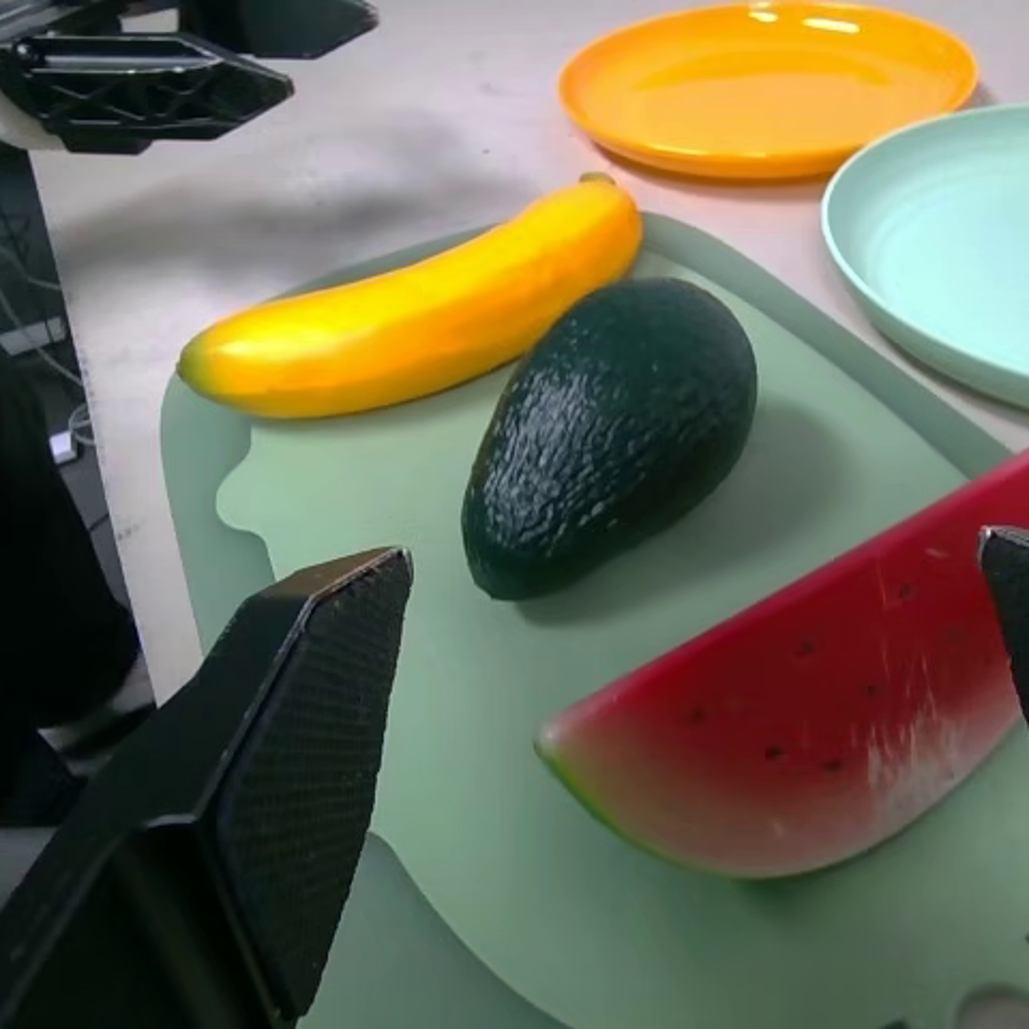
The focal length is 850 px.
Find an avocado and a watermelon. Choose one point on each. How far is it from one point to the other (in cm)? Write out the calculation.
Avocado: pixel (609, 431), depth ≈ 19.0 cm
Watermelon: pixel (865, 684), depth ≈ 14.0 cm
Offset in the image plane ≈ 6.3 cm
Depth offset = 19.0 − 14.0 = 5.0 cm
Straight-line distance = √(offset in the image plane² + depth offset²) = √(6.3² + 5.0²) = 8.0 cm
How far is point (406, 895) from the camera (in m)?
0.16
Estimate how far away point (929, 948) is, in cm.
14.9
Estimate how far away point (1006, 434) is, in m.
0.24
